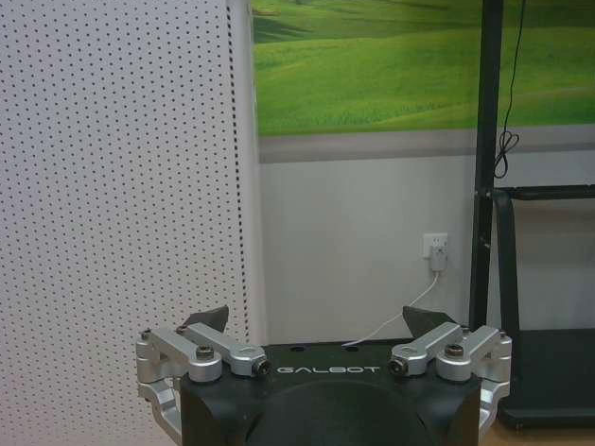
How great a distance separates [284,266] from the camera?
1.25m

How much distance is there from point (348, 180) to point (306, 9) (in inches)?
21.04

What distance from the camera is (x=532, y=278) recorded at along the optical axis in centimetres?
127.3

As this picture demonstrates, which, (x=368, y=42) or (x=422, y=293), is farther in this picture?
(x=422, y=293)

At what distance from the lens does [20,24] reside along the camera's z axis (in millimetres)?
621

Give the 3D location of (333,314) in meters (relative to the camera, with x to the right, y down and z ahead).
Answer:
(0.125, 0.317, 1.283)

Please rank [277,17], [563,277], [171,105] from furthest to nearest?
[563,277]
[277,17]
[171,105]

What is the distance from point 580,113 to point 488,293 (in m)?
0.65

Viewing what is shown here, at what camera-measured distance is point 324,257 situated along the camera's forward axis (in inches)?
49.23

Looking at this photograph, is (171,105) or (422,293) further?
(422,293)

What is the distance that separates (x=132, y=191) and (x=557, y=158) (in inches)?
50.43

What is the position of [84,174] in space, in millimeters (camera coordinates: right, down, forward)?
(-380, -87, 661)

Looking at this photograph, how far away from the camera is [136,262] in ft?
2.26

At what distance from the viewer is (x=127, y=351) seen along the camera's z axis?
0.71 m

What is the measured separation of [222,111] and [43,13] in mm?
332

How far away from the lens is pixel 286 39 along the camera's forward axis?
44.77 inches

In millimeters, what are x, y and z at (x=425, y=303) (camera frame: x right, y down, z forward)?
(443, 281, 1283)

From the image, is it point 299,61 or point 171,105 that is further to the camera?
point 299,61

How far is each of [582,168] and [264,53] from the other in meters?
1.10

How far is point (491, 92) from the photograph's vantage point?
105.8cm

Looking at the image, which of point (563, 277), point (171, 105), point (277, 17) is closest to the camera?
point (171, 105)

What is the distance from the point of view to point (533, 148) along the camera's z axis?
1205 millimetres

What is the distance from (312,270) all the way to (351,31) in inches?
30.11
